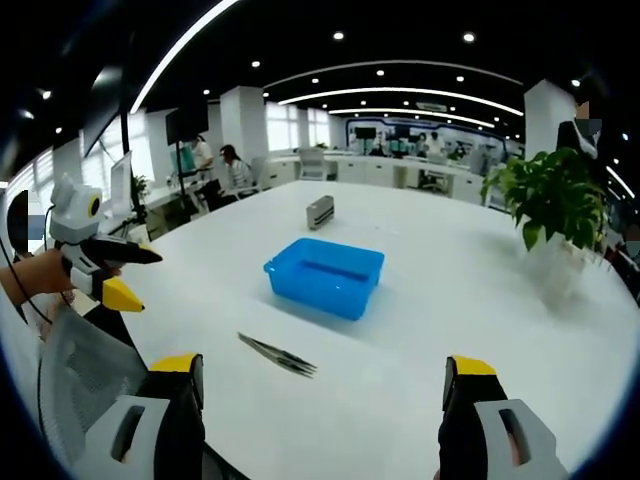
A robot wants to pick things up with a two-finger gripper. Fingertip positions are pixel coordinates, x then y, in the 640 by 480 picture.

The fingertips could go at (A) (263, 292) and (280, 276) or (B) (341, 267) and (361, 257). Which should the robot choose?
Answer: B

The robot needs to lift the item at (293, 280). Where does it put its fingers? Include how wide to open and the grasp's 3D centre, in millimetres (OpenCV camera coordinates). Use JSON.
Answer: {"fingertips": [[354, 287], [388, 301]], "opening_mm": 57, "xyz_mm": [71, 56, 304]}

